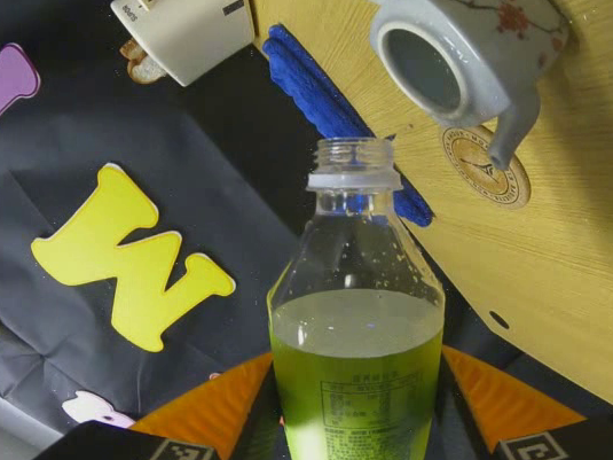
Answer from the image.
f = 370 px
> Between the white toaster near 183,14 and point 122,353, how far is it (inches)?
Around 27.5 inches, point to point.
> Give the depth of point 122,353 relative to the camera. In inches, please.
Somewhere near 26.1 inches.
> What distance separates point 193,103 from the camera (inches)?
I'd estimate 21.5 inches.
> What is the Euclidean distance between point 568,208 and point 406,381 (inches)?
approx 6.9 inches
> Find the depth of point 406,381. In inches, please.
It's about 3.8 inches away.
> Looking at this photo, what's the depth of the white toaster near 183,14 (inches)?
I'd estimate 12.3 inches.
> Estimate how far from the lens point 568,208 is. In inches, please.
The camera is 7.4 inches from point 568,208.
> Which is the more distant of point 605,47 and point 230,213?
My answer is point 230,213.
